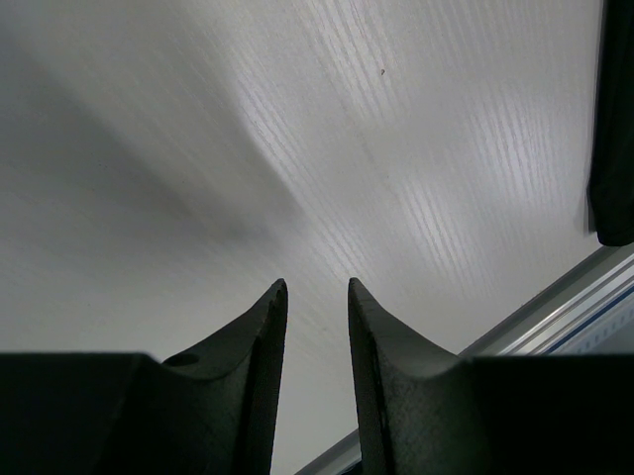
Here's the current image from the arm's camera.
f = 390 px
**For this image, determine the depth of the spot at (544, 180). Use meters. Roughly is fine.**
0.23 m

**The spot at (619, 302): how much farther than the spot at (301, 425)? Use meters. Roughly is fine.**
0.10 m

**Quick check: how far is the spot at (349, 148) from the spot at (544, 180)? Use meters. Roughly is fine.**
0.14 m

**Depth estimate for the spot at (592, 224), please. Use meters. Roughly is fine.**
0.28 m

